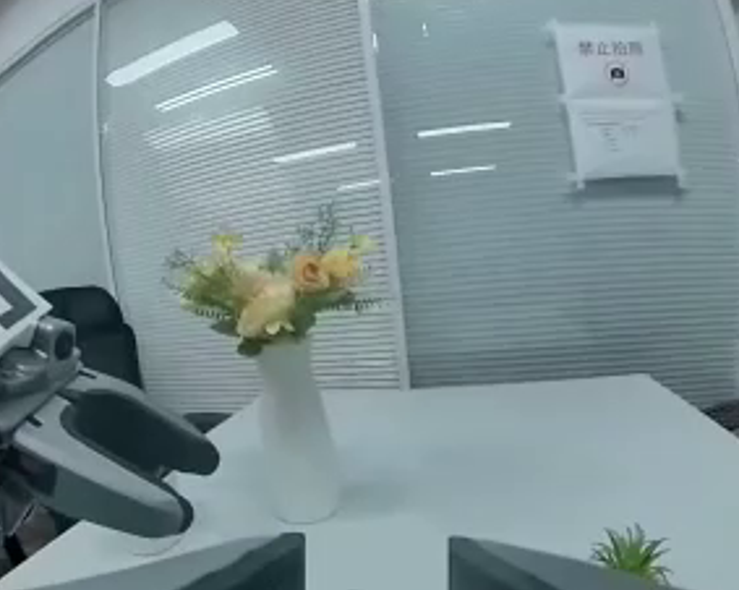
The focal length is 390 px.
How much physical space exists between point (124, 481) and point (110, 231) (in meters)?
1.440

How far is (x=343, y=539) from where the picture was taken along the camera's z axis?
0.399m

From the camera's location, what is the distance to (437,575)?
1.059 ft

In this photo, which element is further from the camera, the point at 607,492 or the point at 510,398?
the point at 510,398

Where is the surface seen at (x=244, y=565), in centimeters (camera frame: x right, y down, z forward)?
(-3.1, 6.3, 7.8)

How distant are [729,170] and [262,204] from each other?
1.368 meters

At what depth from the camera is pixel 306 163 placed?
1121 millimetres

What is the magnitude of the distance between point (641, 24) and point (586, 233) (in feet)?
2.118

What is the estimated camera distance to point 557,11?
3.063 ft

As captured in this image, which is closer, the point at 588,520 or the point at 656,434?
the point at 588,520

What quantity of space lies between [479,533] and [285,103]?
1.173 m

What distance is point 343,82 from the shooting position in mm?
1074

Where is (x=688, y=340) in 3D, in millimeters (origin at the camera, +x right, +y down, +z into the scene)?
(918, 110, 936)

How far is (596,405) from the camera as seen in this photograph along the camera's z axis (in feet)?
2.155

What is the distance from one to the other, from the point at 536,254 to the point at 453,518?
797mm

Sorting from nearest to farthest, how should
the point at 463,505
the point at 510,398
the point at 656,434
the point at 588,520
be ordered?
the point at 588,520 < the point at 463,505 < the point at 656,434 < the point at 510,398

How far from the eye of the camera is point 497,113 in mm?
1004

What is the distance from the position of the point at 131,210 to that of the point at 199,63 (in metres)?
0.537

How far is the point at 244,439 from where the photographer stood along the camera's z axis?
0.703 m

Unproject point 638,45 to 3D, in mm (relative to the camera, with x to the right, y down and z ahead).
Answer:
(734, -723, 891)

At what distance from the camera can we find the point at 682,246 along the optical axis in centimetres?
92.1

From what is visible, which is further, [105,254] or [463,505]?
[105,254]

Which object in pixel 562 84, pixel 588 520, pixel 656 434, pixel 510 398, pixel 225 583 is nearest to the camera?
pixel 225 583
